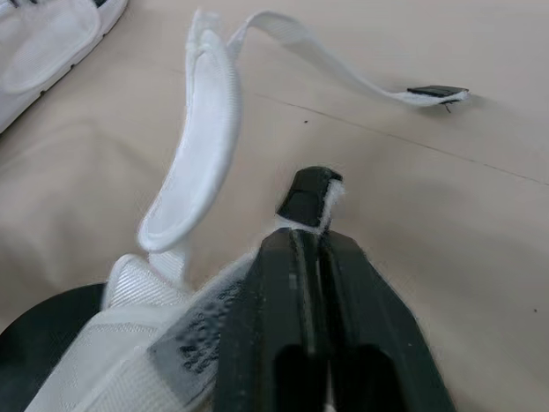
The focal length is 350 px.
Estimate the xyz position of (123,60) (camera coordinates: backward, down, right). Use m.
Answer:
(-0.272, -0.114, -0.118)

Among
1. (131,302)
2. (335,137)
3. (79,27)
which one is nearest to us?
(131,302)

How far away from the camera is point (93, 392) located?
0.090m

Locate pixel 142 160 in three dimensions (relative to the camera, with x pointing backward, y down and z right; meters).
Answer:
(-0.208, -0.027, -0.079)

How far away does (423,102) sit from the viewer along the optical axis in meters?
0.161

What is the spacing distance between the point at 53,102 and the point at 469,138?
0.290 metres

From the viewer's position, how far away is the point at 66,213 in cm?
20.5

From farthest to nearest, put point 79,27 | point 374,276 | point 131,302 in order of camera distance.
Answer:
point 79,27 > point 131,302 > point 374,276

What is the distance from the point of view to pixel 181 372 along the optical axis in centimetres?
7.9

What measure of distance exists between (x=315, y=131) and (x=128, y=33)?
214 millimetres

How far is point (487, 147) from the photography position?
0.470 feet

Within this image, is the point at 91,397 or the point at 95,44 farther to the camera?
the point at 95,44

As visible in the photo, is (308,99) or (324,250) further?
(308,99)

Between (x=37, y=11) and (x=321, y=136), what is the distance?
0.258m

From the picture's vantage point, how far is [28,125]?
0.267 meters

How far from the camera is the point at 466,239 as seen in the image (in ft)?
0.419

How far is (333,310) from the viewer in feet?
0.213

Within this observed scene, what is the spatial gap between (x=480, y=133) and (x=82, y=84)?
277 mm

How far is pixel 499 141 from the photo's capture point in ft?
0.469

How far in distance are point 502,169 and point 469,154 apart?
14 millimetres

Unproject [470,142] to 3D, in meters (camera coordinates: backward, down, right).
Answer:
(-0.147, -0.027, 0.083)

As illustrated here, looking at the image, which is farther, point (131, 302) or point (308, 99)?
point (308, 99)

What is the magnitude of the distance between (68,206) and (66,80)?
0.448 ft
